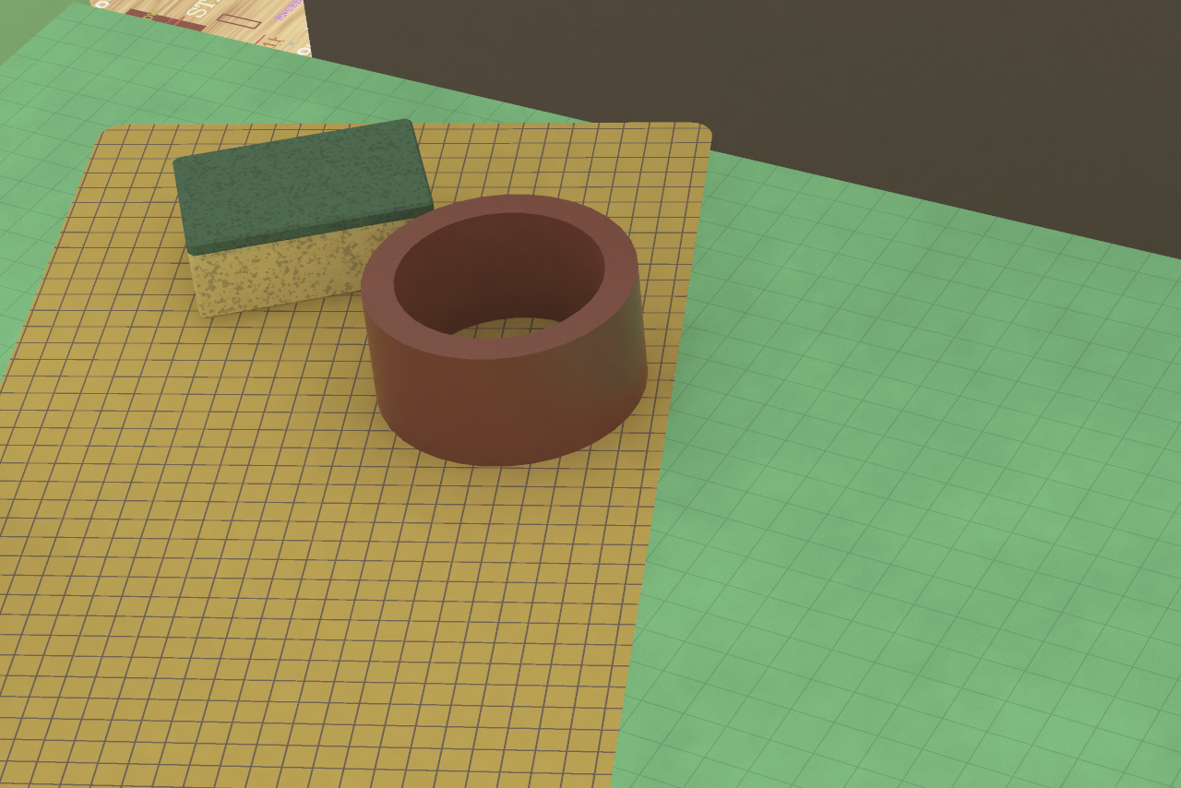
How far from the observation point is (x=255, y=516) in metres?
1.25

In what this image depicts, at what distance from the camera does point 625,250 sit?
4.187 ft

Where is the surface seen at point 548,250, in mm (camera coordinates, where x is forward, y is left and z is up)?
(1307, 15, 53)

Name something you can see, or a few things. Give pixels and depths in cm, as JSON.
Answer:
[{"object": "sponge", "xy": [296, 213], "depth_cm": 133.3}]

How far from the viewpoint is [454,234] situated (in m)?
1.30

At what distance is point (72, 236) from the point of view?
139.6 centimetres

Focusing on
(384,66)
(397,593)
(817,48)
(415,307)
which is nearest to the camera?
(397,593)

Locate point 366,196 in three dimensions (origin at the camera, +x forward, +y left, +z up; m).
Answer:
(1.338, 0.084, 0.074)

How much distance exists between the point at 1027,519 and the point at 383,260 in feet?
0.82

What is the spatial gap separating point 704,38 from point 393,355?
413 millimetres

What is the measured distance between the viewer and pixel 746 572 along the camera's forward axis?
3.958 ft

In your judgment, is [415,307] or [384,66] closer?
[415,307]

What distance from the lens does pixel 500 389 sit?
48.82 inches

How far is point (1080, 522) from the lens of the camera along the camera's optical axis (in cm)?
121.2

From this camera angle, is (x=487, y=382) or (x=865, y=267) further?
(x=865, y=267)

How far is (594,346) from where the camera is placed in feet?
4.08

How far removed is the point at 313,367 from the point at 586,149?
0.545ft

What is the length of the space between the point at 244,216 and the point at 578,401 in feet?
0.54
